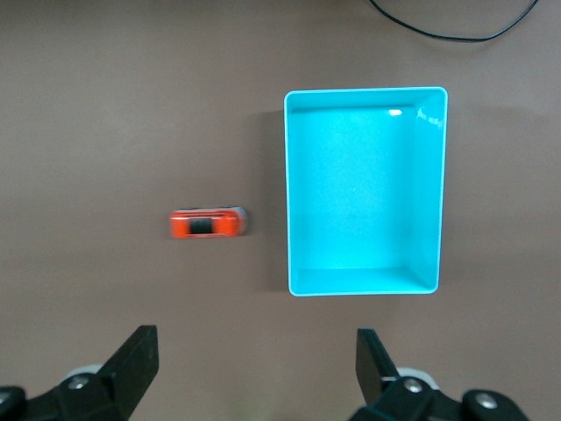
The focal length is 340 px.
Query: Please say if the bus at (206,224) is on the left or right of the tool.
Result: Going by the photo, left.
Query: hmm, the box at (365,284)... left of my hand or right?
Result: Right, that's it.
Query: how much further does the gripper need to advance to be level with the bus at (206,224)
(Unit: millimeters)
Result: Approx. 423 mm.
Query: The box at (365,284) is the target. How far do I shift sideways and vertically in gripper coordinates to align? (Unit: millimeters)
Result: You'd move 154 mm to the right and 109 mm down.
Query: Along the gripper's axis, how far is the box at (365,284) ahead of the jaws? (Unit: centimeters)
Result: Close to 39.6 cm.
